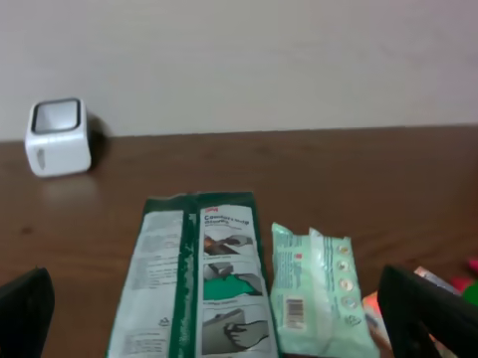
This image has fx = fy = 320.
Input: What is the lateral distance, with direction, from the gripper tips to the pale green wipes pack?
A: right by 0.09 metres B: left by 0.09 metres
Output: A: right by 0.09 metres
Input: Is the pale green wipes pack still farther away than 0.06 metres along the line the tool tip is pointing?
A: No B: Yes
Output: B: Yes
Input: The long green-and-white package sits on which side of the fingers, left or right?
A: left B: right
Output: A: left
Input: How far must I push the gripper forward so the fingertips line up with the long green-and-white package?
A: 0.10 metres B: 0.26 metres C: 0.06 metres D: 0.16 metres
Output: D: 0.16 metres
